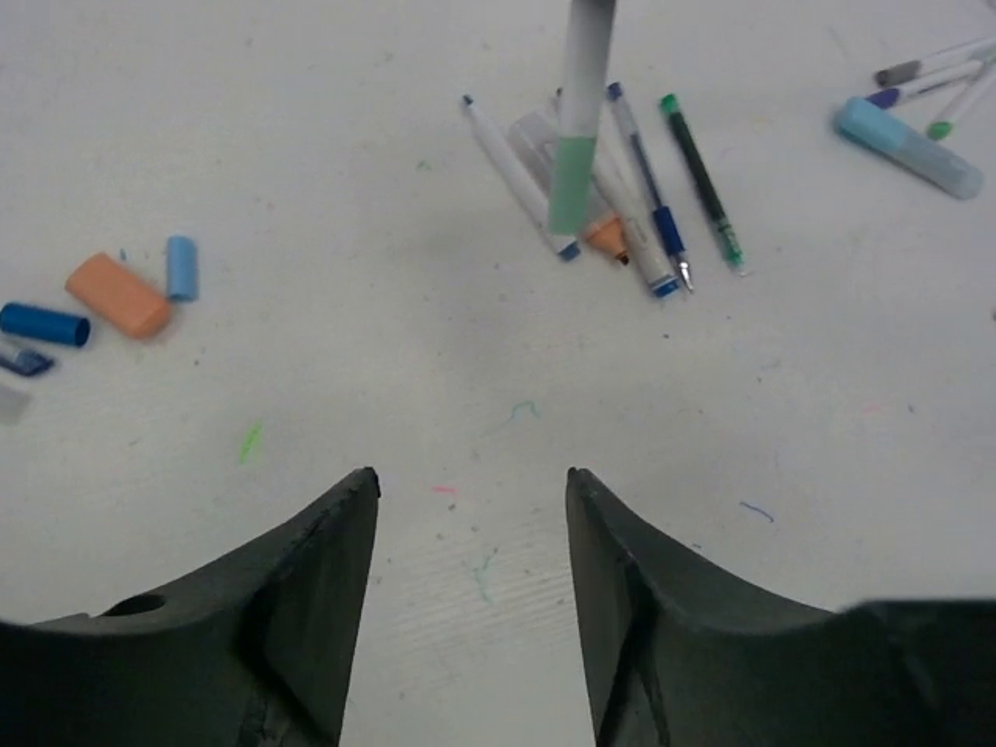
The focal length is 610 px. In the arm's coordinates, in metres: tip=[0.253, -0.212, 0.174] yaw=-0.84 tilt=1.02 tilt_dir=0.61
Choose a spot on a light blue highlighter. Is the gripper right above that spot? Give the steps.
Light blue highlighter: pixel (908, 145)
Going straight down, the gripper lands at: (423, 480)
Offset right in the picture ≈ 0.318 m
Offset up in the picture ≈ 0.224 m
Picture right, in the arm's axes = (cos(yaw), sin(yaw)) = (cos(-0.84), sin(-0.84)) = (0.667, -0.745)
Picture up, in the arm's axes = (-sin(yaw), cos(yaw)) = (0.745, 0.667)
Move = offset right × picture right + offset up × picture up = 0.318 × (0.667, -0.745) + 0.224 × (0.745, 0.667) = (0.379, -0.088) m
Target = tip + move = (0.253, -0.212) + (0.379, -0.088) = (0.632, -0.300) m
Distance to move = √(0.379² + (-0.088)²) = 0.389 m
Lined up (within 0.02 m)? 0.389 ≥ 0.02, so no
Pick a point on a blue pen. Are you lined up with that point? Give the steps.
Blue pen: pixel (646, 187)
Going straight down, the gripper lands at: (423, 480)
Offset right in the picture ≈ 0.130 m
Offset up in the picture ≈ 0.175 m
Picture right, in the arm's axes = (cos(yaw), sin(yaw)) = (cos(-0.84), sin(-0.84)) = (0.667, -0.745)
Picture up, in the arm's axes = (-sin(yaw), cos(yaw)) = (0.745, 0.667)
Move = offset right × picture right + offset up × picture up = 0.130 × (0.667, -0.745) + 0.175 × (0.745, 0.667) = (0.217, 0.020) m
Target = tip + move = (0.253, -0.212) + (0.217, 0.020) = (0.470, -0.192) m
Distance to move = √(0.217² + 0.020²) = 0.218 m
Lined up (within 0.02 m)? 0.218 ≥ 0.02, so no
